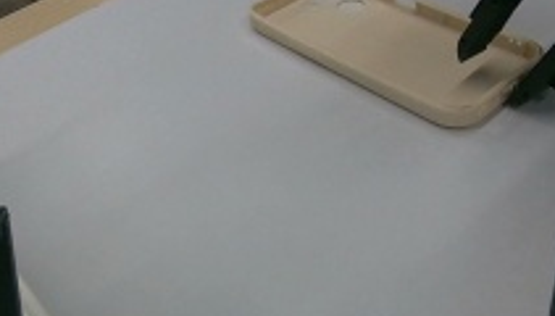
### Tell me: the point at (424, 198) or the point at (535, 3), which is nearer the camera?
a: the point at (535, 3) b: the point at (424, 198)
b

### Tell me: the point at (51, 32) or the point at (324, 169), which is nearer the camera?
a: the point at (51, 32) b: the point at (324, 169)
b

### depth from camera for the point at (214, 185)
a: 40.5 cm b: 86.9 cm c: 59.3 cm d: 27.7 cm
d

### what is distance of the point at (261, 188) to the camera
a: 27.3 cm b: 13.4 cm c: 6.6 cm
a

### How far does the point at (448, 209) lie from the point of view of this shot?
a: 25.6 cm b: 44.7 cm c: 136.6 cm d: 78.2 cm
a

